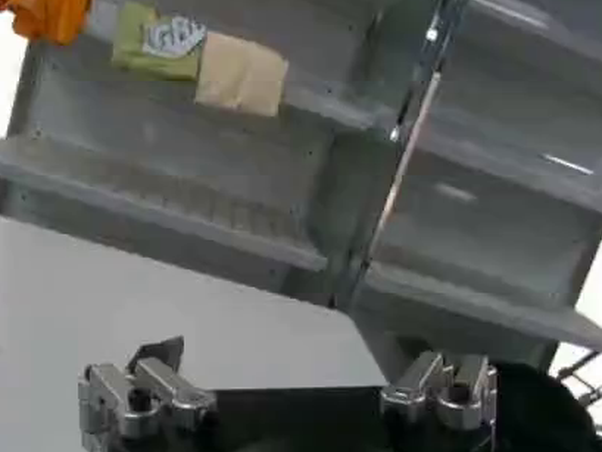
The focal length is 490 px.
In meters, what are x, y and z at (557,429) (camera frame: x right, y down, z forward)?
(0.647, 0.515, 1.247)

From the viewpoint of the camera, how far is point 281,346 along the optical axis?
1.714ft

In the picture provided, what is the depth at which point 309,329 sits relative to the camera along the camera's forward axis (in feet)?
1.957

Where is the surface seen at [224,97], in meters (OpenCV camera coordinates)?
(-0.173, -0.286, 1.095)

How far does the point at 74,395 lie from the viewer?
32.8cm

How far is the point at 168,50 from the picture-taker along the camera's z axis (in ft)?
3.476

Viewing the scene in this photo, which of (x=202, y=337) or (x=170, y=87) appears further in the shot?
(x=170, y=87)

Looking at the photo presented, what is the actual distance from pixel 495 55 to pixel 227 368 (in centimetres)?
126.3

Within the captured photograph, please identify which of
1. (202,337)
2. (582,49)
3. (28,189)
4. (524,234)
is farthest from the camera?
(524,234)

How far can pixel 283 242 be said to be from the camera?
4.067ft

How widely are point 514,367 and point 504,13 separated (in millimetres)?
1016

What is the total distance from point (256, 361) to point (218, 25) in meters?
1.223

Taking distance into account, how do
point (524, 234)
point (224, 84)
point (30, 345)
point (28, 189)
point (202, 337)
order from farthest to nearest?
1. point (524, 234)
2. point (28, 189)
3. point (224, 84)
4. point (202, 337)
5. point (30, 345)

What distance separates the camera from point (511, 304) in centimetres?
147.2

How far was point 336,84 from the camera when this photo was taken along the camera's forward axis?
4.998 feet

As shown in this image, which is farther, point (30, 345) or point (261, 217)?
point (261, 217)

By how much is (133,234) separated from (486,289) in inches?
43.56

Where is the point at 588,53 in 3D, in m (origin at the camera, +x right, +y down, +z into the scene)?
(0.720, -0.431, 1.276)

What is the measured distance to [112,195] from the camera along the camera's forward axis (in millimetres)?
1125

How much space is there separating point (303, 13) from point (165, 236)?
78.3cm

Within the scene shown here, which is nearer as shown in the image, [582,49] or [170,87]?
[582,49]

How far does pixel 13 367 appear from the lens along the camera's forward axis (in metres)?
0.332

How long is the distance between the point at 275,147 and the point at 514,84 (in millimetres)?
743
